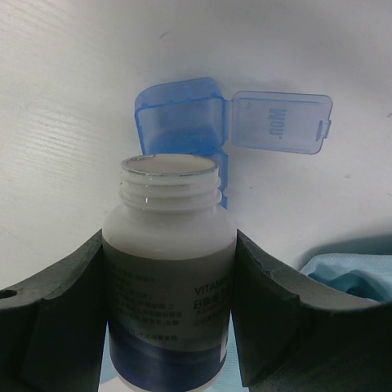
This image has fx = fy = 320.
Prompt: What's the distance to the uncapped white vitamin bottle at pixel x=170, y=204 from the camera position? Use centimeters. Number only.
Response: 9.8

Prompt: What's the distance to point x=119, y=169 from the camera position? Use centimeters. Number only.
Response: 17.5

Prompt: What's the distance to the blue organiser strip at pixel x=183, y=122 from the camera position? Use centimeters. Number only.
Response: 13.7

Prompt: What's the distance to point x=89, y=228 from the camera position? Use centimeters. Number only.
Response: 20.5

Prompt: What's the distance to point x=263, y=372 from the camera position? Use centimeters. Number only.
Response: 9.0

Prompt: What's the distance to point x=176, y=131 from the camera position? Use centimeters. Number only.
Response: 13.9

